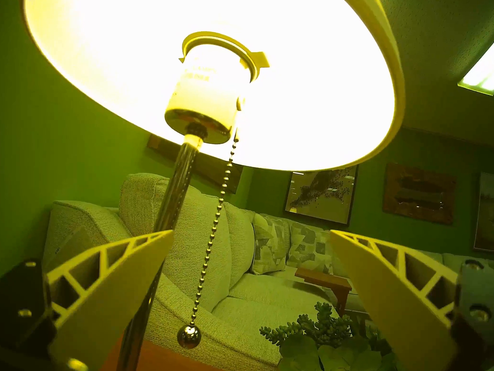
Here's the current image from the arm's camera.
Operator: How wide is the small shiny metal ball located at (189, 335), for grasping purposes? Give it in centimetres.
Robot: ~1.4 cm
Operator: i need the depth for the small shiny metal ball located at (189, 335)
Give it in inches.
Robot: ~4.7 in
